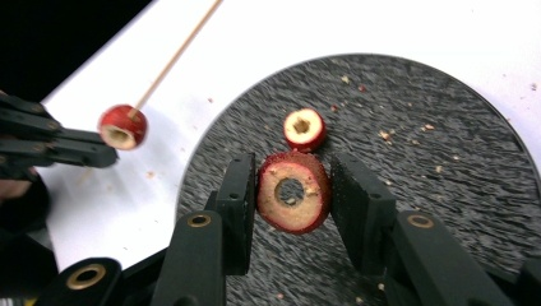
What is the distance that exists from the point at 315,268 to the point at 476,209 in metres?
0.089

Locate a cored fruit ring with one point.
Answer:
[294, 191]

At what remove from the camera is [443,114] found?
0.537ft

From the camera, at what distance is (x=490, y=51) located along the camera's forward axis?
0.188 metres

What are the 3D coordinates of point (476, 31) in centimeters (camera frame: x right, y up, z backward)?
(15.0, 8.9, -19.9)

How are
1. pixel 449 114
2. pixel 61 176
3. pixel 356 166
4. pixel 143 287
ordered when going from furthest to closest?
pixel 61 176 → pixel 449 114 → pixel 356 166 → pixel 143 287

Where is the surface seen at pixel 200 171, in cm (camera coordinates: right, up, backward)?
(-5.2, -1.4, -21.2)

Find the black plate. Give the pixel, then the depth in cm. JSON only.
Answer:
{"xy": [448, 158], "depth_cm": 15.5}

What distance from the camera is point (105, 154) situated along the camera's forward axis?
212 millimetres

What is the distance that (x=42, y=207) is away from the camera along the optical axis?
11.40 inches

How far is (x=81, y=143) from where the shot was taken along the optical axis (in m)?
0.216

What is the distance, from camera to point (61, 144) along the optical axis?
0.209 metres

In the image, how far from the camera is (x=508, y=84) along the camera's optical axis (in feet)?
0.570

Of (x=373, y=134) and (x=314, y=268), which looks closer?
(x=314, y=268)

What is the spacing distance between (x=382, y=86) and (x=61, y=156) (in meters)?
0.241

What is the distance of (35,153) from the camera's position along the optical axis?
0.199 meters

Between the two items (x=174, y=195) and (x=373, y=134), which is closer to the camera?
(x=373, y=134)

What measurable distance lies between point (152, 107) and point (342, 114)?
0.214m

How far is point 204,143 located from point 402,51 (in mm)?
171
